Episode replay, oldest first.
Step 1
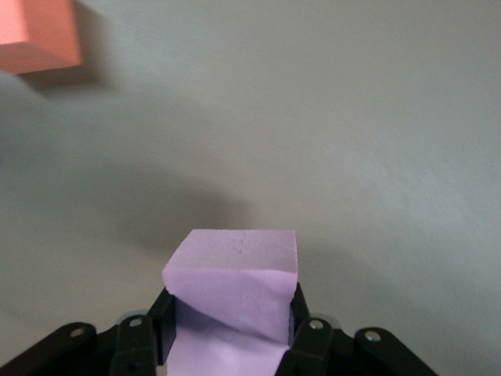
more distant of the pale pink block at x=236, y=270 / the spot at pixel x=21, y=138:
the spot at pixel x=21, y=138
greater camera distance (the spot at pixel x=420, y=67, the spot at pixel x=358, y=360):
the spot at pixel x=420, y=67
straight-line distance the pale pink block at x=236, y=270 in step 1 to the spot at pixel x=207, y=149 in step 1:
14.8 centimeters
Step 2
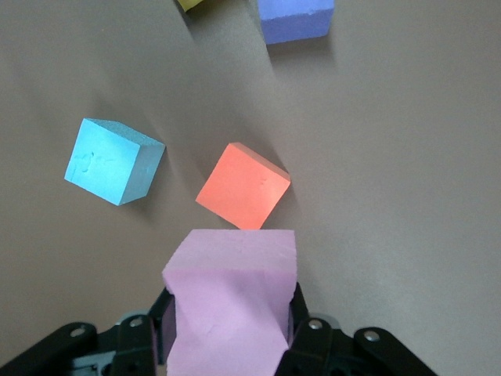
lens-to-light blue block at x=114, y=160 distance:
27.3 centimeters
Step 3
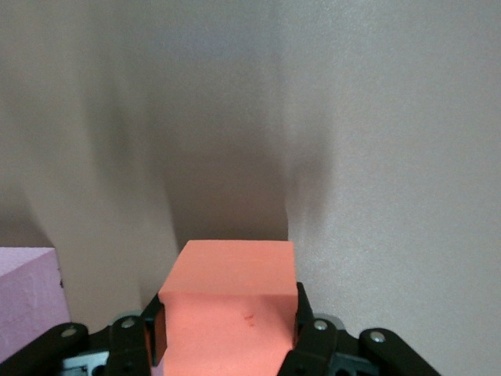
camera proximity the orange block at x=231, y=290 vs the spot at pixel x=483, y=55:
the orange block at x=231, y=290
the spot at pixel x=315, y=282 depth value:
19.4 centimeters
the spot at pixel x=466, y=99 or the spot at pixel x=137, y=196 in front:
the spot at pixel x=466, y=99
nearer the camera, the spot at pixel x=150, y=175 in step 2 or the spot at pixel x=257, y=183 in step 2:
the spot at pixel x=257, y=183 in step 2
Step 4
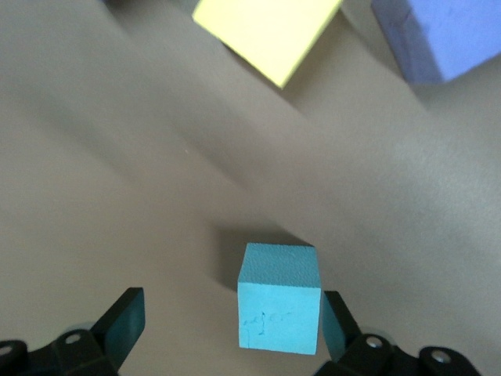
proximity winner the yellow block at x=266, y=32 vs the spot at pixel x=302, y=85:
the yellow block at x=266, y=32
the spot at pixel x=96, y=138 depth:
25.6 centimeters
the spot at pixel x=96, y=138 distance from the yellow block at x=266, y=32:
17.4 centimeters
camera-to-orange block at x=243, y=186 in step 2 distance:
26.1 centimeters
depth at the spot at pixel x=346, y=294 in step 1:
27.2 centimeters
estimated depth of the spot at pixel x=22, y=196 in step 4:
28.5 centimeters
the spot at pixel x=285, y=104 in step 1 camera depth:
25.1 centimeters
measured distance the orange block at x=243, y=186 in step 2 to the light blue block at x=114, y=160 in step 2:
12.0 centimeters
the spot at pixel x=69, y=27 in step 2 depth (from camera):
31.7 centimeters
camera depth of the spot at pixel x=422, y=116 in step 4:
21.8 centimeters
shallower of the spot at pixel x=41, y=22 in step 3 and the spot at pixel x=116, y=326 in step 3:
the spot at pixel x=116, y=326 in step 3
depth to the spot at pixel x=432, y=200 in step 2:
30.0 centimeters
